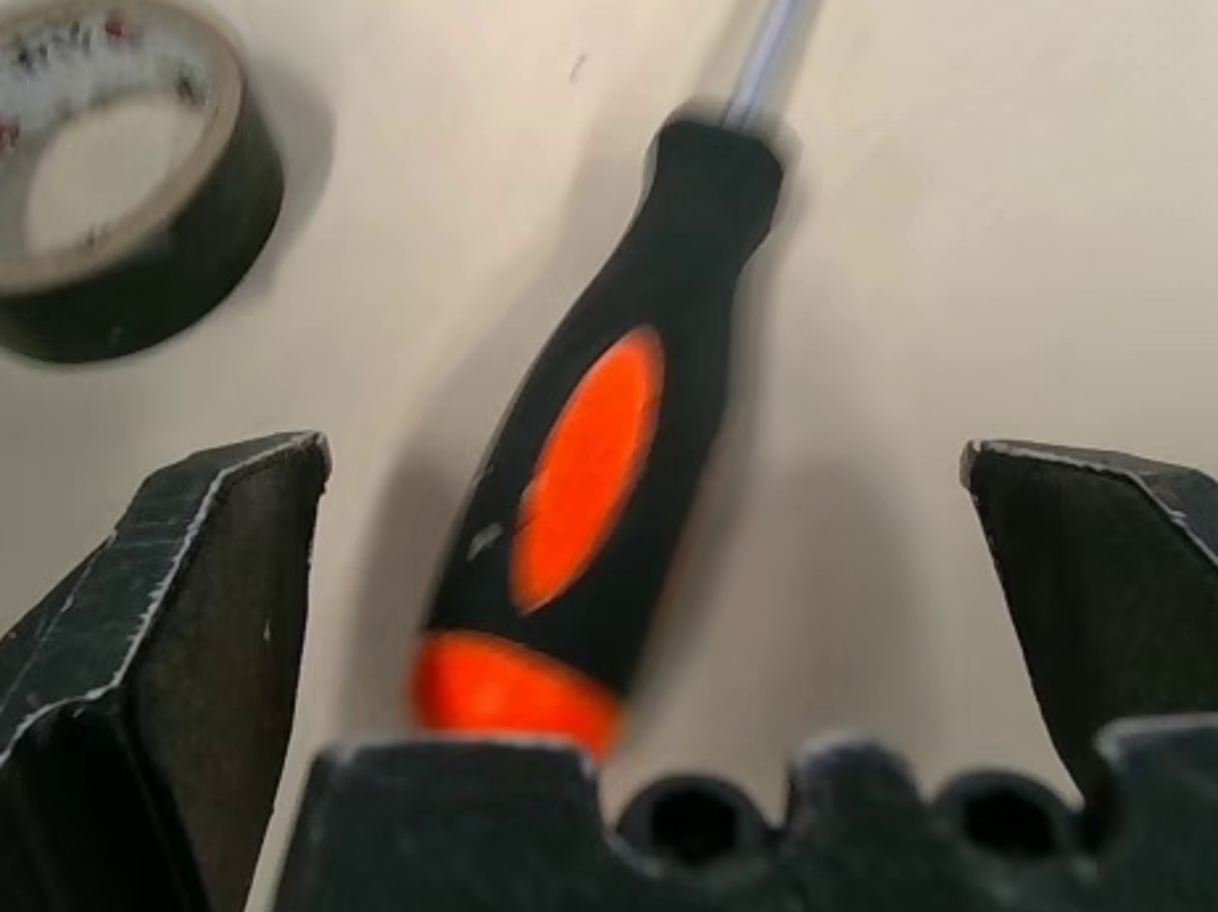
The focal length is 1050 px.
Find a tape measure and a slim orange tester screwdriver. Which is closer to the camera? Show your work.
Tape measure: at (72, 54), depth ≈ 14.5 cm
Slim orange tester screwdriver: at (557, 562), depth ≈ 10.7 cm
Comparison: 10.7 < 14.5
Closer: slim orange tester screwdriver
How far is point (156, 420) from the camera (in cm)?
13.5
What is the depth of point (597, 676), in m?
0.10
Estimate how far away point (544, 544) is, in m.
0.11
